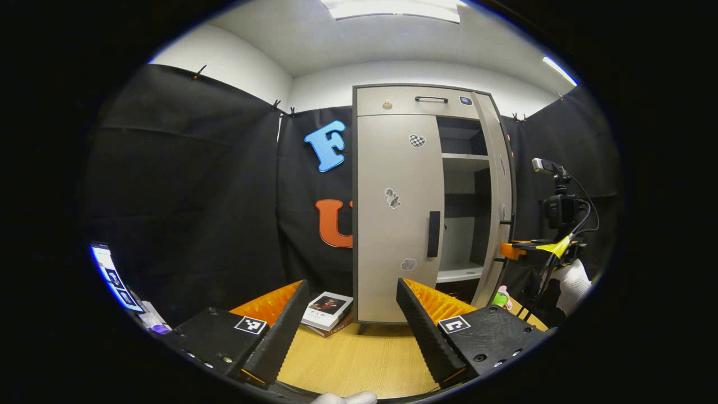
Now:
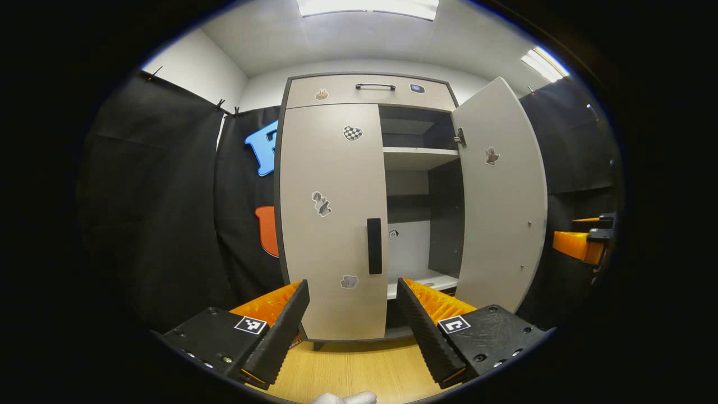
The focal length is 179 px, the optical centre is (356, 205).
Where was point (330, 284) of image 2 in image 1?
[391, 266]
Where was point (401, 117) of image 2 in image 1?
[454, 126]
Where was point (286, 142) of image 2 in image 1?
[361, 146]
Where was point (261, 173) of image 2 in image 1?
[322, 169]
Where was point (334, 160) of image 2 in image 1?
[403, 163]
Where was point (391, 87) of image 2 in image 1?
[445, 100]
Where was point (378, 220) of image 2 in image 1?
[438, 212]
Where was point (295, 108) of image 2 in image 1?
[365, 115]
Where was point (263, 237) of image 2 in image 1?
[322, 227]
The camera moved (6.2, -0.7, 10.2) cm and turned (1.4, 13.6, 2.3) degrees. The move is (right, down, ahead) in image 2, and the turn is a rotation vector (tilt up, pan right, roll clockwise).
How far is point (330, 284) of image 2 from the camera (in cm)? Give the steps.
Same point in image 1: (391, 266)
Lens distortion: too large to triangulate
Estimated depth: about 40.3 cm
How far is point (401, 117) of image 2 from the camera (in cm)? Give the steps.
Same point in image 1: (454, 126)
Lens distortion: too large to triangulate
Estimated depth: about 49.3 cm
